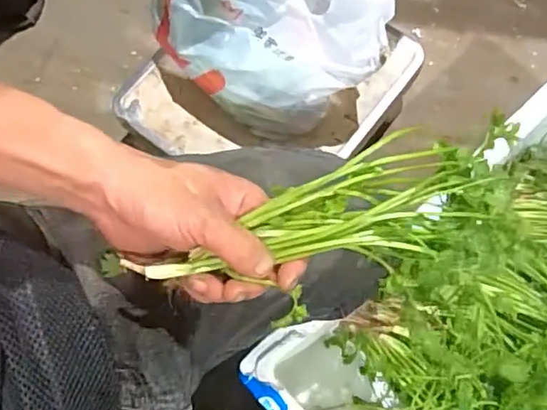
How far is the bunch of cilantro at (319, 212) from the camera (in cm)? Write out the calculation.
Opposite edges: (159, 282), (509, 124)
Actual size ≈ 26.6 cm
Apparent size = sqrt((509 - 159)^2 + (282 - 124)^2) = 384 px
Focal length ≈ 570 px
Depth = focal length * actual size / apparent size = 570 * 26.6 / 384 = 39.5 cm
